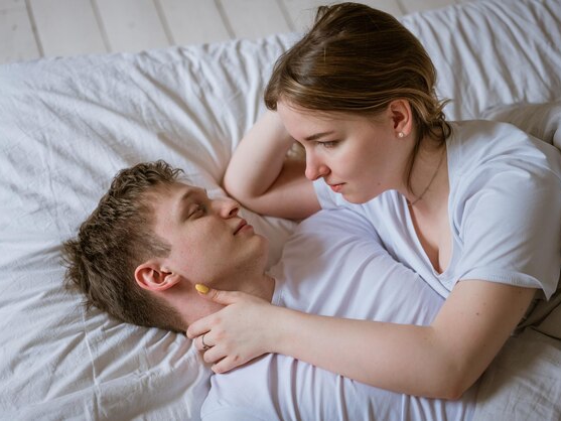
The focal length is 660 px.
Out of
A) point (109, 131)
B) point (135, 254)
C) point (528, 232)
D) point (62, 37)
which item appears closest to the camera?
point (528, 232)

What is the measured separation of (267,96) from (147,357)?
51cm

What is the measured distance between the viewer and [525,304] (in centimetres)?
104

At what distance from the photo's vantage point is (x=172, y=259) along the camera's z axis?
46.8 inches

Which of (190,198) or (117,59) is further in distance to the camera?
(117,59)

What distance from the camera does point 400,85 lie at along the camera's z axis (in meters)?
1.08

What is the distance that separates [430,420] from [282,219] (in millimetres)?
568

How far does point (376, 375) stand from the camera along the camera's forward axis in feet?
3.45

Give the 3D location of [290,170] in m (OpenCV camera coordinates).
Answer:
(0.02, -0.09, 1.47)

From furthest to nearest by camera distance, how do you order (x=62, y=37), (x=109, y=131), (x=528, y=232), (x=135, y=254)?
(x=62, y=37), (x=109, y=131), (x=135, y=254), (x=528, y=232)

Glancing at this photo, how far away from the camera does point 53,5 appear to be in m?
2.16

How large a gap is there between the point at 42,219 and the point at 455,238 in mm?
793

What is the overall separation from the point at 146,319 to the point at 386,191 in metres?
0.52

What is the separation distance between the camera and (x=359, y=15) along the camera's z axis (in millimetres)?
1082

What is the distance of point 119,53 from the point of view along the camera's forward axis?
5.40 ft

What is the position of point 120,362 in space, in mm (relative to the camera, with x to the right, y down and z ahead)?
(-279, 264, 1158)

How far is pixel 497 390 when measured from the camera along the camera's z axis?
1076mm

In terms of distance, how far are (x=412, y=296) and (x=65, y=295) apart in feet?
2.10

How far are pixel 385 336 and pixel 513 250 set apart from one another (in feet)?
0.78

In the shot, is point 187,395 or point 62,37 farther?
point 62,37

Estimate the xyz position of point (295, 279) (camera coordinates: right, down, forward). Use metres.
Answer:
(0.03, 0.13, 1.29)

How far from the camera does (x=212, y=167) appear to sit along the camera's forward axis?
1.49 m

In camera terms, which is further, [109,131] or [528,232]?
[109,131]
